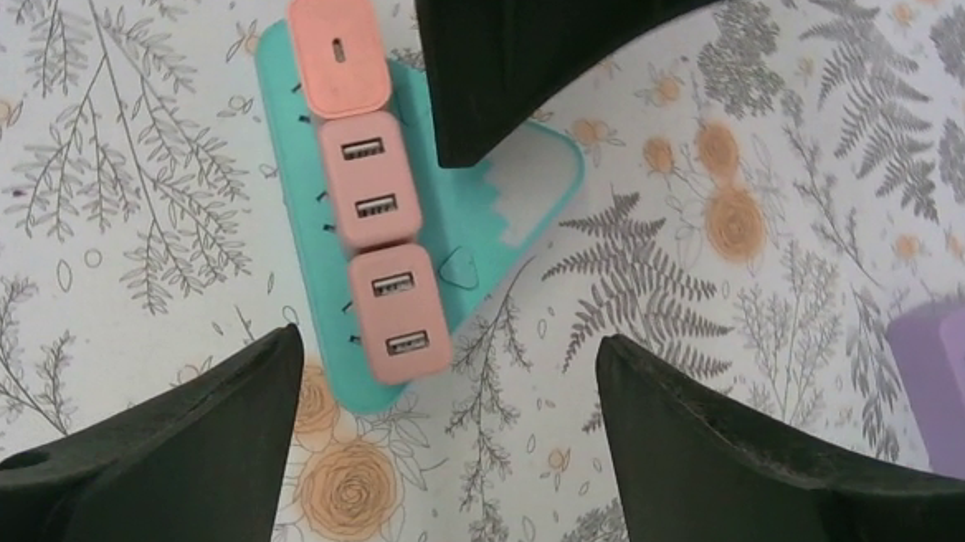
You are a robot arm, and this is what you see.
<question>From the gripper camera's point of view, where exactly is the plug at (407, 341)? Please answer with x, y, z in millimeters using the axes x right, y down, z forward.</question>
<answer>[-15, 24, 199]</answer>
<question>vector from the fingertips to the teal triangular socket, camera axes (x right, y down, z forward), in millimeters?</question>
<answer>[14, -39, 98]</answer>
